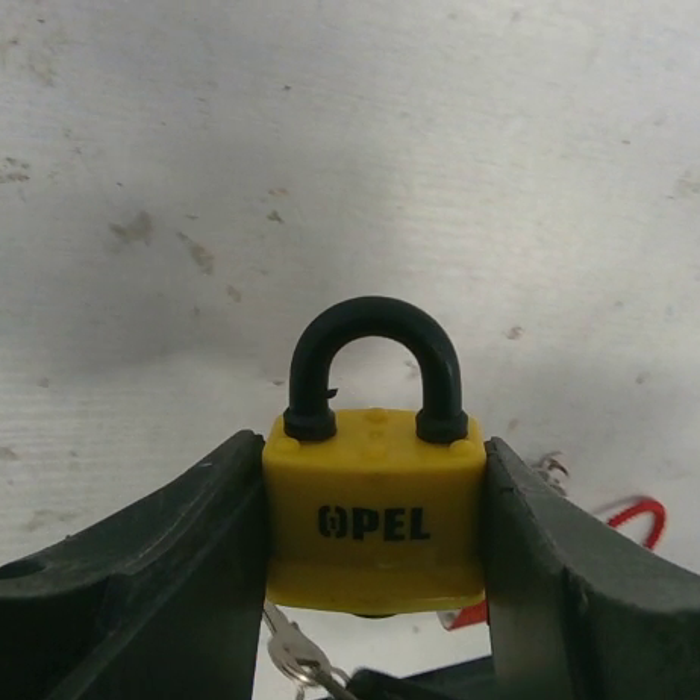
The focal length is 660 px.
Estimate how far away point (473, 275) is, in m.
0.198
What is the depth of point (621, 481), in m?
0.305
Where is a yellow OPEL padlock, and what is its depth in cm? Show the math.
Position in the image: (370, 470)
Edge pixels: (374, 297), (374, 614)
Size in the image = 614 − 297 = 317 px
True size ≈ 6.2 cm
Distance = focal length × true size / size in the image = 660 × 6.2 / 317 = 12.9 cm
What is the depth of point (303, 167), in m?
0.157
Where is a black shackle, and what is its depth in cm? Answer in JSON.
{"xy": [365, 317], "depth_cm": 12.1}
